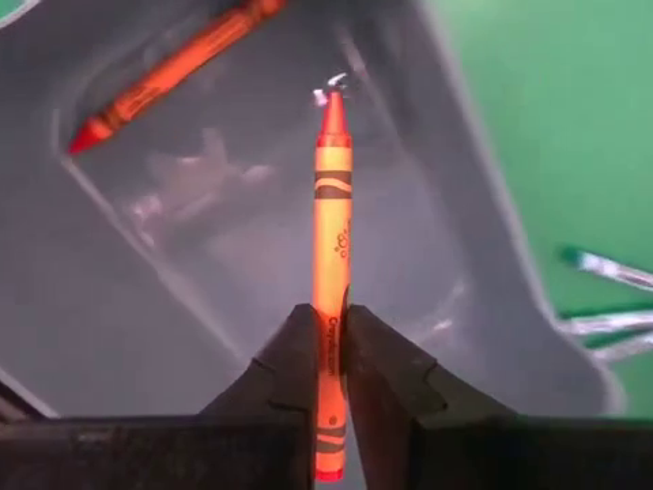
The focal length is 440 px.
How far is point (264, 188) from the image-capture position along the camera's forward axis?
0.177m

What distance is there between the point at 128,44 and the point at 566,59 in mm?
162

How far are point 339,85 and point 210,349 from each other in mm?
124

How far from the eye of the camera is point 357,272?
0.660 ft

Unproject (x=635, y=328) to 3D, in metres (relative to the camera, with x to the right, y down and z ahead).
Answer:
(0.163, 0.044, 0.244)

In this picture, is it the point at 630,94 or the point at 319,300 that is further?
the point at 630,94

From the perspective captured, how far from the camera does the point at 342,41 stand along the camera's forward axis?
0.158 m

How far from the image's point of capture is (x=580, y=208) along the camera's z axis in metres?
0.209

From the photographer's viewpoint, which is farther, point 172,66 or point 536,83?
point 536,83

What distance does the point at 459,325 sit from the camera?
231mm

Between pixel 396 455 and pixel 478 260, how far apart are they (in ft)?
0.493

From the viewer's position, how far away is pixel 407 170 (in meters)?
0.184

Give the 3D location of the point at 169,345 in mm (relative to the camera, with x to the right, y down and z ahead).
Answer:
(-64, 40, 173)

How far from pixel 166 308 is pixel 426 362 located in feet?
0.439

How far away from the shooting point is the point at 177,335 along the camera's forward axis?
18.0 cm

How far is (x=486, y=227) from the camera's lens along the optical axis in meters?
0.173

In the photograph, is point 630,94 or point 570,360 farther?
point 630,94

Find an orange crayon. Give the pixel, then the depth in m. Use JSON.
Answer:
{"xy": [328, 233], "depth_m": 0.097}
